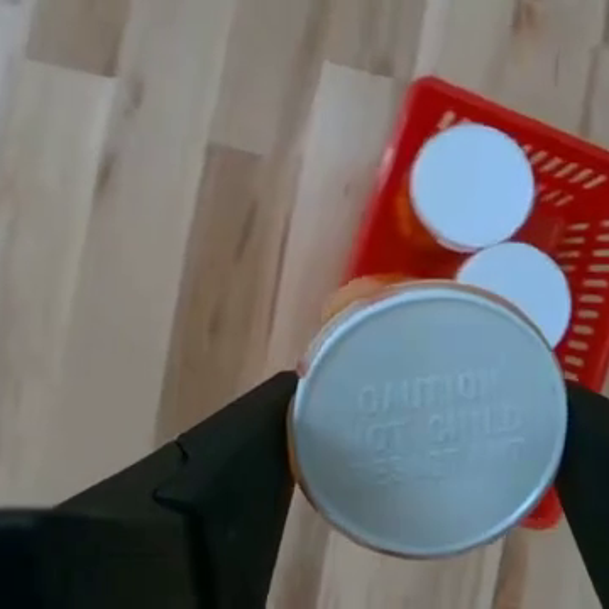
Input: Suppose the basket near (599, 192) gets flicked horizontally so it leaves the picture as soon as possible. Does it go left or right?
Output: right
Input: Of the two sideways gaps around the basket near (599, 192), is the gap to the left border the smaller one?
Output: no
